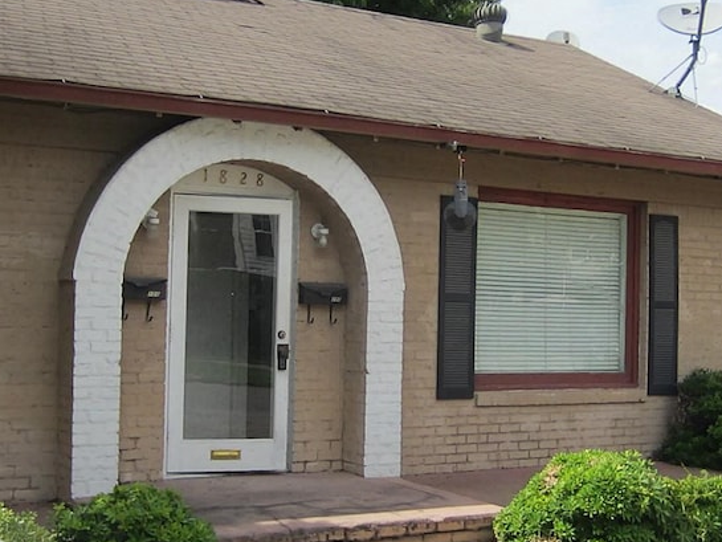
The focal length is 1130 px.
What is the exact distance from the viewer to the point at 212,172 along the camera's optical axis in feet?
29.6

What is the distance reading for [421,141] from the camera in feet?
29.9

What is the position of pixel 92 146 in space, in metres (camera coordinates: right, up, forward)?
(-2.00, 0.93, 8.39)

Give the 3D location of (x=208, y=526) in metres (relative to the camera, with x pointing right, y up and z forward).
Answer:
(-0.85, -1.43, 6.27)

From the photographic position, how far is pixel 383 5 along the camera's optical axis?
2186 centimetres

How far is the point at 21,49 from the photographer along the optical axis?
8.09m

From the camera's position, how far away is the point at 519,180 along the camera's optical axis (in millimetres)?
10380

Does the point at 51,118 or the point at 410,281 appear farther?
the point at 410,281

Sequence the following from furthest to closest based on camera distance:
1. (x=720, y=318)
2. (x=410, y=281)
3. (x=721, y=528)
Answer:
(x=720, y=318) > (x=410, y=281) > (x=721, y=528)

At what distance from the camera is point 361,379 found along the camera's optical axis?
9.29m

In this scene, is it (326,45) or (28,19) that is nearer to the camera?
(28,19)

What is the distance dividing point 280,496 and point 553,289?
3911mm

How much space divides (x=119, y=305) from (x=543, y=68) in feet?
22.2

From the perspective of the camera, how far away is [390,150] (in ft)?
31.5

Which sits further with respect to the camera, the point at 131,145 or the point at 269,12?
the point at 269,12

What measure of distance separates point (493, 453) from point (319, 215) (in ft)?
8.71

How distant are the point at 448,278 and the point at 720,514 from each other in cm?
309

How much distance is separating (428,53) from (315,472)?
16.3 feet

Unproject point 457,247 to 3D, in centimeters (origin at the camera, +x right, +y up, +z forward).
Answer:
(85, 21, 992)

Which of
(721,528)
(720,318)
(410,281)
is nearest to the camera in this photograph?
(721,528)

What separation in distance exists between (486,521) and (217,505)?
1878 mm

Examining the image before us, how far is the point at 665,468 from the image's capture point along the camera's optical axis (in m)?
10.7

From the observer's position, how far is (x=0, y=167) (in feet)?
26.4
